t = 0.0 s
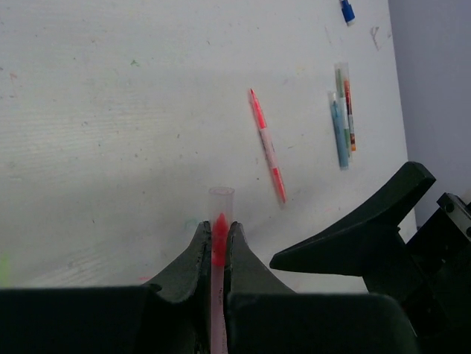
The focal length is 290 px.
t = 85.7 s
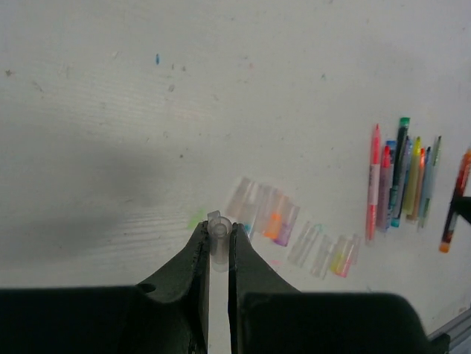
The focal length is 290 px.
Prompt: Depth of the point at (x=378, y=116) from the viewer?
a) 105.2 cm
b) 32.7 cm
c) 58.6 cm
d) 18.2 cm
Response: b

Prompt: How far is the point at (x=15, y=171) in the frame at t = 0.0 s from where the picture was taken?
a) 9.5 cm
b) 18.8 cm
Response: b

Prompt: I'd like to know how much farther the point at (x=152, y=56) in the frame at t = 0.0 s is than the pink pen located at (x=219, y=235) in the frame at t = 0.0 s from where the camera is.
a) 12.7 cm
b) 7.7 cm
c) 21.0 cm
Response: a

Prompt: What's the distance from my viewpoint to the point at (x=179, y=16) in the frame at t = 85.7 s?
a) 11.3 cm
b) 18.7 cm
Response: b

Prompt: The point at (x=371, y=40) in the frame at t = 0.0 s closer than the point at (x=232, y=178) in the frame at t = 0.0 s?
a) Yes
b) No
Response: b

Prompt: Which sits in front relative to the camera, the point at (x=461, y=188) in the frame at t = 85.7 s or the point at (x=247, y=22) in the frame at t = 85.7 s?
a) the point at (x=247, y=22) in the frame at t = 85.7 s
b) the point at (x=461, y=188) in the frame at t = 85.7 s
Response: a

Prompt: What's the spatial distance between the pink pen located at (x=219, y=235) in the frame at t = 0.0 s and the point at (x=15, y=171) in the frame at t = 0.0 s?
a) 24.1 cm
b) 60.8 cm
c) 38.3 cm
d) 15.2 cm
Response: d

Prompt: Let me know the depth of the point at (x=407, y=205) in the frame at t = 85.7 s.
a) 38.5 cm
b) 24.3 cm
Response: a

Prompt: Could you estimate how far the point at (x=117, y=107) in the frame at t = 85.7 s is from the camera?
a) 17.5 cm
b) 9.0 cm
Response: a

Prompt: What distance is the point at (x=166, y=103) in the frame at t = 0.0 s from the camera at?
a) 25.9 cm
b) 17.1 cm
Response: a

